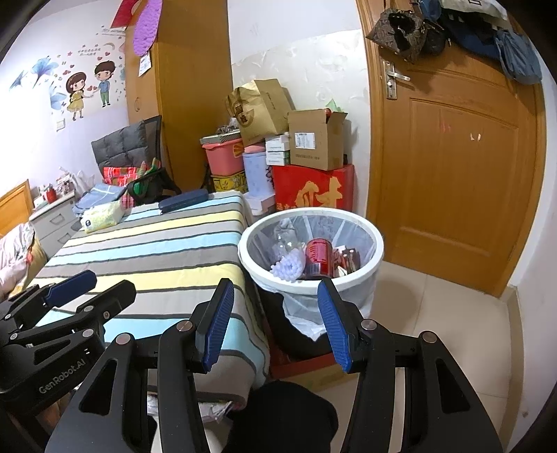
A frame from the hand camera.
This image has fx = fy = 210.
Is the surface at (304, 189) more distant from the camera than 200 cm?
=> No
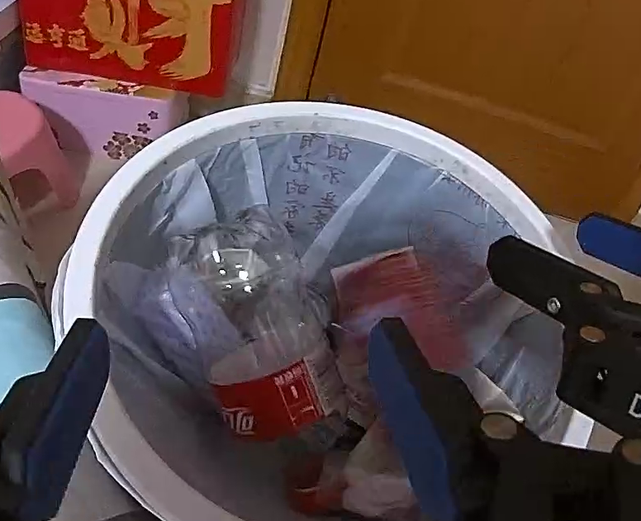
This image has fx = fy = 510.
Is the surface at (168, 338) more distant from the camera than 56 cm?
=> No
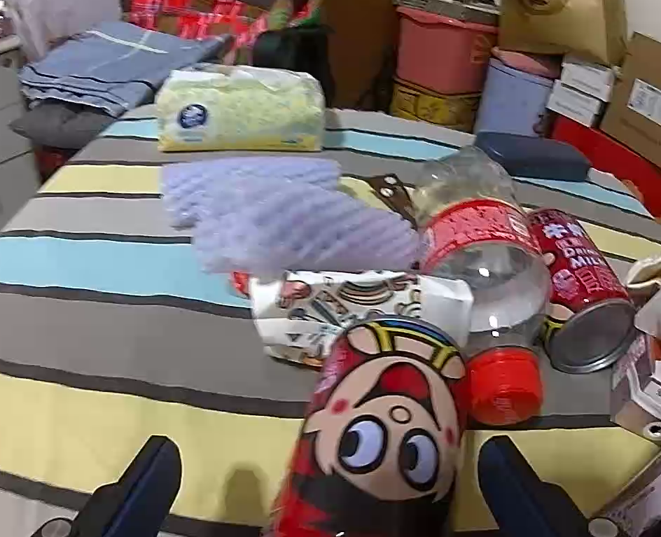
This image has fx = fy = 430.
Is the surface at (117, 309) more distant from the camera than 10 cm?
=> Yes
